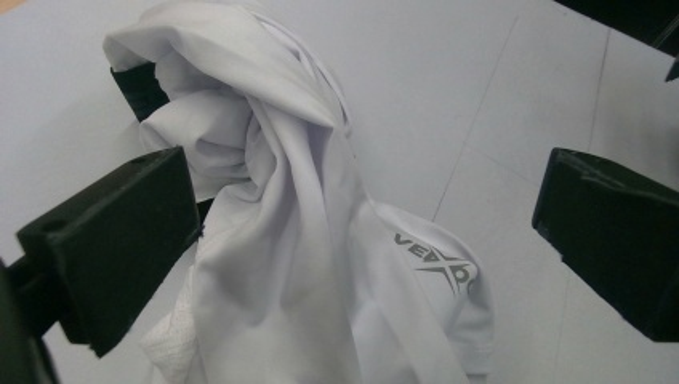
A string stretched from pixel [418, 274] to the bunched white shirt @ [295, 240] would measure 0.056m.
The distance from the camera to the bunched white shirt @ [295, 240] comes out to 0.132m.
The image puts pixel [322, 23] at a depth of 0.278m.
